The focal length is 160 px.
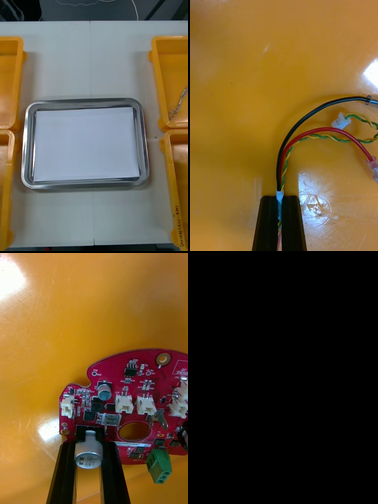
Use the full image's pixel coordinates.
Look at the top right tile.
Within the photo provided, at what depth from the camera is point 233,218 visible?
0.107 m

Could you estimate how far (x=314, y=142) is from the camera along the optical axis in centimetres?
8.3

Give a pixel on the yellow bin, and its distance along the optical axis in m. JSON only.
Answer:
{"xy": [249, 78], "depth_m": 0.072}

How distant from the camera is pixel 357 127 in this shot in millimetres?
79

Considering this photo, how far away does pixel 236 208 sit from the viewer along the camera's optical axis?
103mm

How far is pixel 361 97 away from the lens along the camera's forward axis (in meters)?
0.073

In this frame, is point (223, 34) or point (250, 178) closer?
point (223, 34)

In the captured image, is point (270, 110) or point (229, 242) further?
point (229, 242)

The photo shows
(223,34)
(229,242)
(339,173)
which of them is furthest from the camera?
(229,242)

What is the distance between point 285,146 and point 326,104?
31mm

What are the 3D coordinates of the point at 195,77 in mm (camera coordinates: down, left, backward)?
(-23, 40, -73)

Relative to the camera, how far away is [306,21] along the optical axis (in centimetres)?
6.3

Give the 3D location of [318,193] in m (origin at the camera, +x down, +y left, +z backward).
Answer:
(0.042, -0.023, -0.095)

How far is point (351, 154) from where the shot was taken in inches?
3.34

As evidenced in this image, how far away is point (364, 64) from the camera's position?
68 millimetres

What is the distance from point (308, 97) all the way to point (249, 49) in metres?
0.034

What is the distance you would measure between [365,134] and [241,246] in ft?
0.398
